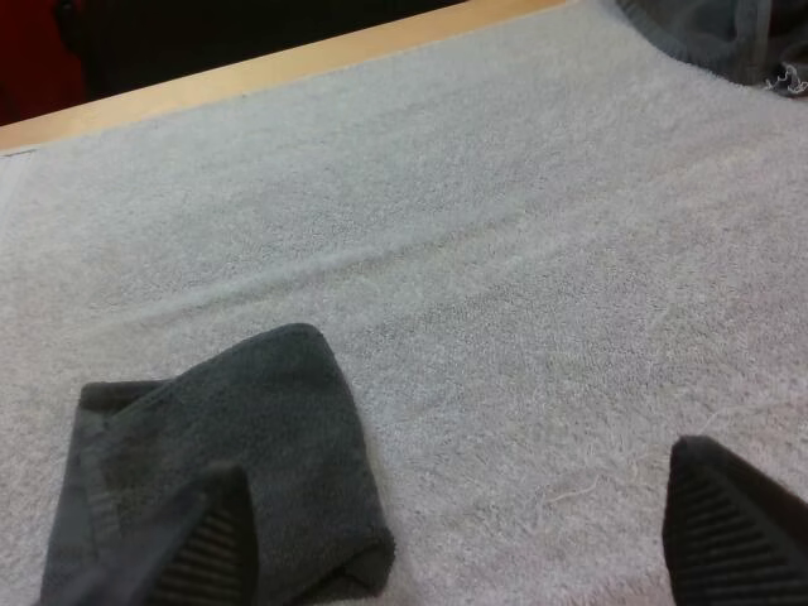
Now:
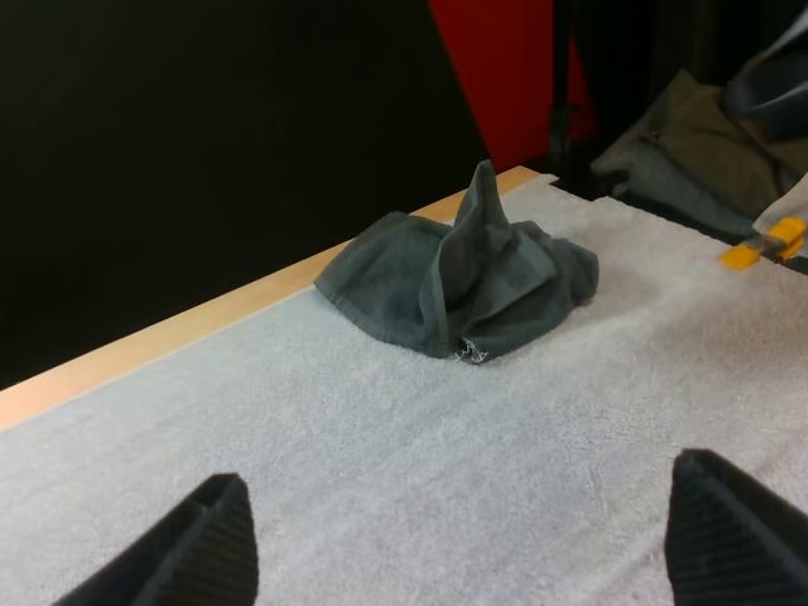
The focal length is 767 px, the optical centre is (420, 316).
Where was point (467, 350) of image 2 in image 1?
[785, 77]
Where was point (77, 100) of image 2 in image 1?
out of view
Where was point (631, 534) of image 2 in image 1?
out of view
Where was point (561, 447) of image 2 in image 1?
out of view
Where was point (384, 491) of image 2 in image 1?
[646, 209]
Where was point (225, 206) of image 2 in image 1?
out of view
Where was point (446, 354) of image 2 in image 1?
[755, 79]
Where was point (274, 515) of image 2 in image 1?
[517, 209]
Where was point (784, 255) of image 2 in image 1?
out of view
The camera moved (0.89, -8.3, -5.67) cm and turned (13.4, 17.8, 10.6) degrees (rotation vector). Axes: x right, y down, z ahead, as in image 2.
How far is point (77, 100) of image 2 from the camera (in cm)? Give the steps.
Match in image 1: out of view, so can't triangulate
Estimated depth ≈ 71.1 cm
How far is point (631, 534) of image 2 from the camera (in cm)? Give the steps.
Match in image 1: out of view, so can't triangulate
Estimated depth ≈ 48.2 cm
